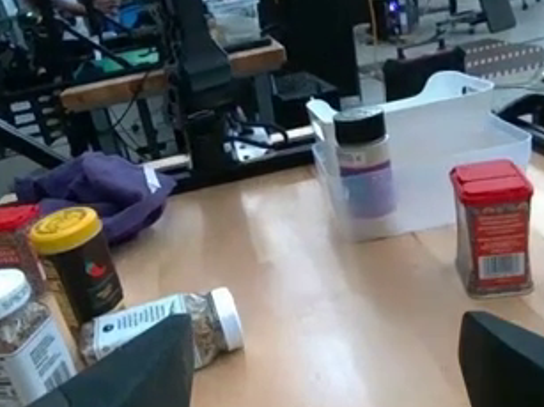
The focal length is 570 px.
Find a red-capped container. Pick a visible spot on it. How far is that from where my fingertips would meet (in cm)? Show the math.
Where the fingertips would meet: at (329, 334), depth ≈ 10.9 cm
Red-capped container: at (491, 183), depth ≈ 39.7 cm
Forward = object depth - fingertip depth = 39.7 - 10.9 = 28.8 cm
Right of the fingertips ≈ 14.1 cm
Down from the fingertips ≈ -5.6 cm
Distance = √(forward² + right² + down²) = √(28.8² + 14.1² + (-5.6)²) = 32.6 cm
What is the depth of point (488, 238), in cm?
39.9
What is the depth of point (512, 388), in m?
0.085
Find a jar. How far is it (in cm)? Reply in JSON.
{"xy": [15, 347], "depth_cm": 33.6}
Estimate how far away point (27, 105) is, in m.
2.301
